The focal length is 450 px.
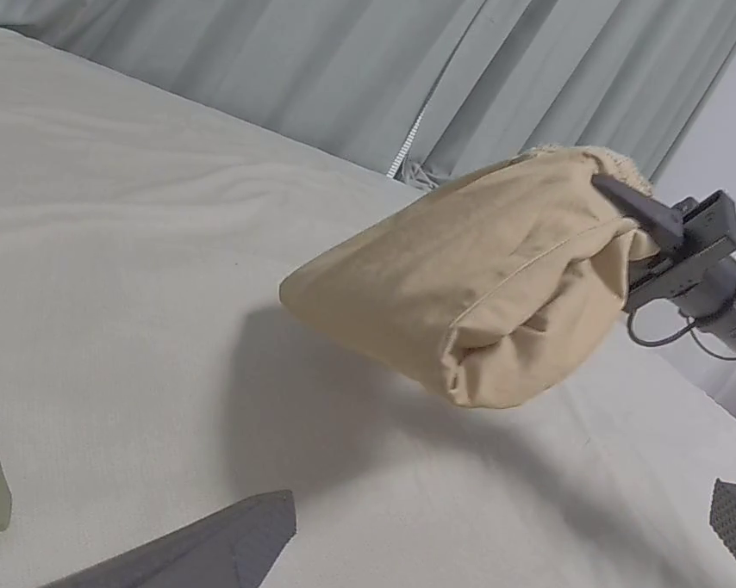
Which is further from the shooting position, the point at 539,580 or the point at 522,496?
the point at 522,496

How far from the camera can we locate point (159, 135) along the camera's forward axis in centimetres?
68.8

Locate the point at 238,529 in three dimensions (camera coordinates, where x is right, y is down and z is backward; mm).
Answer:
(-27, 45, -83)

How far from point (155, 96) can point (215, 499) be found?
889 mm

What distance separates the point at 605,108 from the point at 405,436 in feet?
5.601

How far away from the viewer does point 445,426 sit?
15.58 inches

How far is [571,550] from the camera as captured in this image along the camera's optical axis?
31.1 cm

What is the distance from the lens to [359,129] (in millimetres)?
1245

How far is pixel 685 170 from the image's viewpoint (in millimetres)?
1752

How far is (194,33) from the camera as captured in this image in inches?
36.73

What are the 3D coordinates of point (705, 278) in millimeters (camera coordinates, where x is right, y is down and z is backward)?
(239, -9, -261)

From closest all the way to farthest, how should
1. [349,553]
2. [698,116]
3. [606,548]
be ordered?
[349,553]
[606,548]
[698,116]

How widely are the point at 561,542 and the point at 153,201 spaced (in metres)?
0.529

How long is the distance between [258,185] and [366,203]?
289 millimetres

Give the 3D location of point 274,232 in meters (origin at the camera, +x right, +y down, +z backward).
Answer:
(-0.122, -0.077, -0.585)

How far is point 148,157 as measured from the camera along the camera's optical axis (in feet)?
1.951

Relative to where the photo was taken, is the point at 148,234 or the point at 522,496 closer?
the point at 522,496

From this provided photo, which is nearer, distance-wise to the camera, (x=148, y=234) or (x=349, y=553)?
(x=349, y=553)

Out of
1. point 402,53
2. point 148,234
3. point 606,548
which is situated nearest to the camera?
point 606,548

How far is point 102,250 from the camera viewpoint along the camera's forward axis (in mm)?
379

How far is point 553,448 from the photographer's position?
1.419ft

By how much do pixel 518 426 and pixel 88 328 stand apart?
39.5 centimetres
